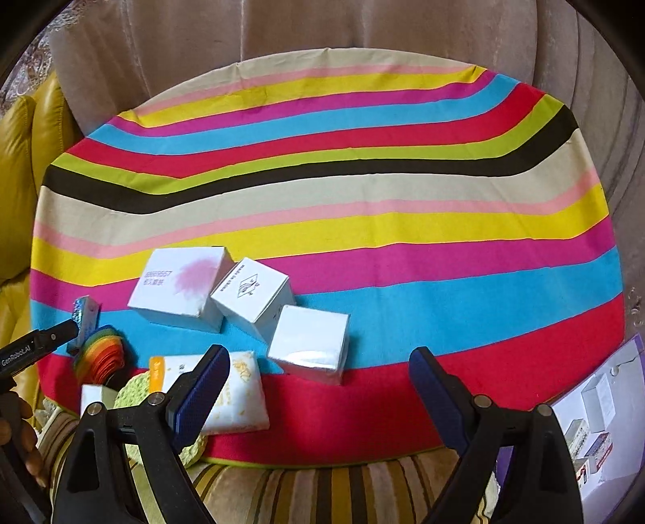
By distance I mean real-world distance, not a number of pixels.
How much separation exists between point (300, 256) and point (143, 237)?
22.9 cm

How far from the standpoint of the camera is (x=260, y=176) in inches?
12.49

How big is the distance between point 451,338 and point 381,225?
0.127m

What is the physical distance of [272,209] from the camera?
0.268 metres

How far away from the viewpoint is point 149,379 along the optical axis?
12.1 cm

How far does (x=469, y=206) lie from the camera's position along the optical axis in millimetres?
246

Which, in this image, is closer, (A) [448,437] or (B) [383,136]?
(A) [448,437]

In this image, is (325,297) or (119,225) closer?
(325,297)

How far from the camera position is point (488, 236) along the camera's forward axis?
0.217 m

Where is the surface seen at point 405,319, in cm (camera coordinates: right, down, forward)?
(6.5, 3.1, 17.8)

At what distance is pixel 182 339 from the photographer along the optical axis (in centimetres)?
18.5

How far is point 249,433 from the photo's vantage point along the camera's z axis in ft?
0.457

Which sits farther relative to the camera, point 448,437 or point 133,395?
point 133,395

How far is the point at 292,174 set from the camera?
0.309 meters

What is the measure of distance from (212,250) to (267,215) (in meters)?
0.089

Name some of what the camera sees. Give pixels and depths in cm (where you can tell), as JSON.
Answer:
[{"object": "small white box", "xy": [93, 396]}, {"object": "wrapped white cube", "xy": [308, 343], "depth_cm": 13.0}, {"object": "printed white cube", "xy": [252, 294], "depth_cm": 15.7}, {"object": "purple printed sheet", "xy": [596, 415]}, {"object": "tissue pack", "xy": [238, 395], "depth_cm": 12.7}, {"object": "pink blot", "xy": [181, 286], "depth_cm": 17.5}]

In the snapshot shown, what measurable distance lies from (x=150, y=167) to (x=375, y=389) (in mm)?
465

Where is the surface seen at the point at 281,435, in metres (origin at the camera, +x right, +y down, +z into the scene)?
(-0.024, 0.103, 0.138)
